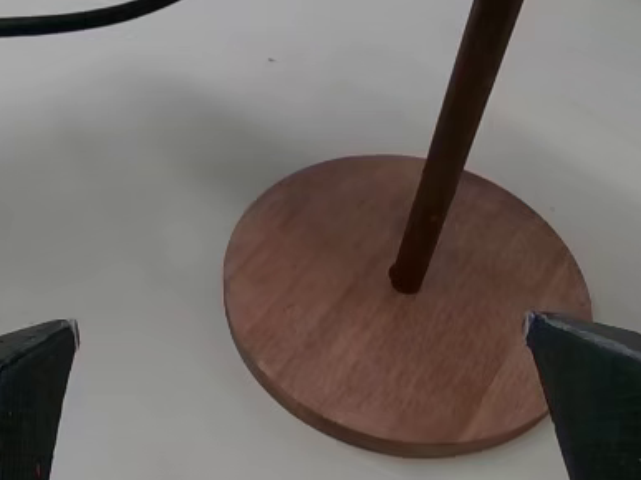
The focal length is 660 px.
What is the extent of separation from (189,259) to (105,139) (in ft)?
0.273

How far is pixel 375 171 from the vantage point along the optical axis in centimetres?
29.6

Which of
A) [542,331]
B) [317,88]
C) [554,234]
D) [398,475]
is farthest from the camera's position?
[317,88]

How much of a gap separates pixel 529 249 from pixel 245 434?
0.137m

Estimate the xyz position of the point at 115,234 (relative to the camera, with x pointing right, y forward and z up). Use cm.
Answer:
(-8.6, 26.7, 0.3)

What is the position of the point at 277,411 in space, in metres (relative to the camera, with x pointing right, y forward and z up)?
(-0.015, 0.224, -0.059)

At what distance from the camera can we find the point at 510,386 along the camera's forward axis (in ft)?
0.757

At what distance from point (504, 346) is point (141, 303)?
0.134m

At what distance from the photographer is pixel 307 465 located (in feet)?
0.698

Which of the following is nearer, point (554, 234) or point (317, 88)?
point (554, 234)

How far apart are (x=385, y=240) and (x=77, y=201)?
13.2cm

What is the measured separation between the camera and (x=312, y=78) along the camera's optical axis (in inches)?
13.82

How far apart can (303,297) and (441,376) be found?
56mm

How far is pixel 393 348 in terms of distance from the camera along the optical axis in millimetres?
236

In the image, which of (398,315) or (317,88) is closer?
(398,315)

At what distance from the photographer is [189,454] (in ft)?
0.687

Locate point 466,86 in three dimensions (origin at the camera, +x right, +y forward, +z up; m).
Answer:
(0.039, 0.190, 0.042)

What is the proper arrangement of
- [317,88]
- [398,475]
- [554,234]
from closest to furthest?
[398,475] < [554,234] < [317,88]

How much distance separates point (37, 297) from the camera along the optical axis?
24.1 centimetres

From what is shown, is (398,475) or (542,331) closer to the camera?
(542,331)

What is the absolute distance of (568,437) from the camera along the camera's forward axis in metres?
0.094

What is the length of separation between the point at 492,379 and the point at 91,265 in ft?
0.514

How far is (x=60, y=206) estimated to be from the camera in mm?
273
